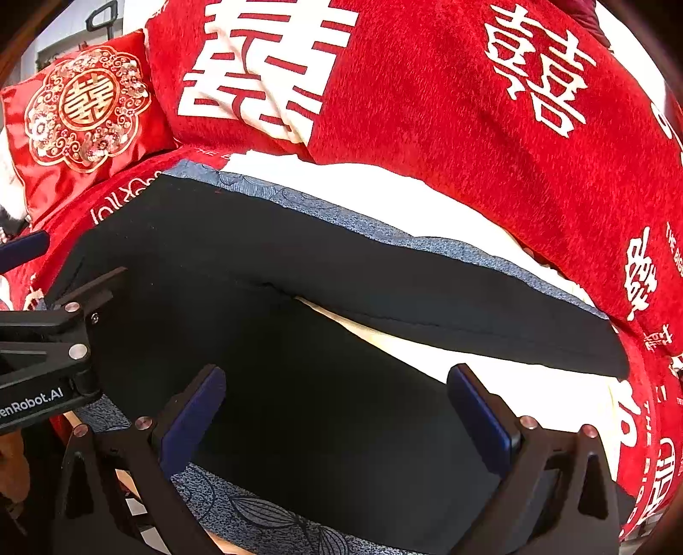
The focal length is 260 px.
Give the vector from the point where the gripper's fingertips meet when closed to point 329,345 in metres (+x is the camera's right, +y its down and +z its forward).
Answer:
(-0.006, 0.007, 0.087)

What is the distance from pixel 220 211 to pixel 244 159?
17.3 centimetres

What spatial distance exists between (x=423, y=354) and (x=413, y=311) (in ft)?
0.14

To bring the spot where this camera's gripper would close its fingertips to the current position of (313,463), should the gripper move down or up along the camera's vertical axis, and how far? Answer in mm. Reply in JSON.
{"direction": "down", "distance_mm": 84}

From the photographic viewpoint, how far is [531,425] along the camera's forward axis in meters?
0.06

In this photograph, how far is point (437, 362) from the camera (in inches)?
8.84

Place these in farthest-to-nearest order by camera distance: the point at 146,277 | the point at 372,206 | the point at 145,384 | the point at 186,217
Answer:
the point at 372,206
the point at 186,217
the point at 146,277
the point at 145,384

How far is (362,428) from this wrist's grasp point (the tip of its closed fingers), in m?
0.08

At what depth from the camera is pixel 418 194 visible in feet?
1.23

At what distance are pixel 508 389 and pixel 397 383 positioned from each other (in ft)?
0.39

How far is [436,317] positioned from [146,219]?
368 mm

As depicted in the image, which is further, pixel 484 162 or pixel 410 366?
pixel 484 162

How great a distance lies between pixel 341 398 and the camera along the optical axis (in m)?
0.19

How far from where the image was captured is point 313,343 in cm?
21.5

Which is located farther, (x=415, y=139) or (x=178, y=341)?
(x=415, y=139)

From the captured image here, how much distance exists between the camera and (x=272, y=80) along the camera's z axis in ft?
1.08

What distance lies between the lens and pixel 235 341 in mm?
205

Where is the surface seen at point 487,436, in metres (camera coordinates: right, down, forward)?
(0.056, 0.053, 0.074)

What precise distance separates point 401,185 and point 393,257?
16.8 centimetres

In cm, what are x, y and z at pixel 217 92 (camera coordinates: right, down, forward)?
(-22.8, -38.9, 36.3)

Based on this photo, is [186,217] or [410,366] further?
[186,217]

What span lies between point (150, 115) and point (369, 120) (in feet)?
1.56

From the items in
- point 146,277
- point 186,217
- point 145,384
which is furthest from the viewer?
point 186,217

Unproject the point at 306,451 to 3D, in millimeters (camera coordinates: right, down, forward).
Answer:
(-20, 113, 162)

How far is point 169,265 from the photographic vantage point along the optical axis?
0.24 m

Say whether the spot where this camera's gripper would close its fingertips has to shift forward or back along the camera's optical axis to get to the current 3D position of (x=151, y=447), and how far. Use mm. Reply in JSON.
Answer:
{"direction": "back", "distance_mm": 74}

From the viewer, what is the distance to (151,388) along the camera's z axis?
0.532ft
